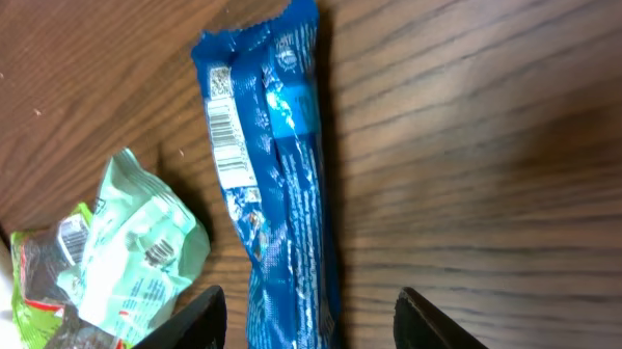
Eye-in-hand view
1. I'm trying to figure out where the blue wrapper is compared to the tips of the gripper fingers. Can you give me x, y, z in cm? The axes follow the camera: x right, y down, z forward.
[-1.9, -7.8, 2.5]
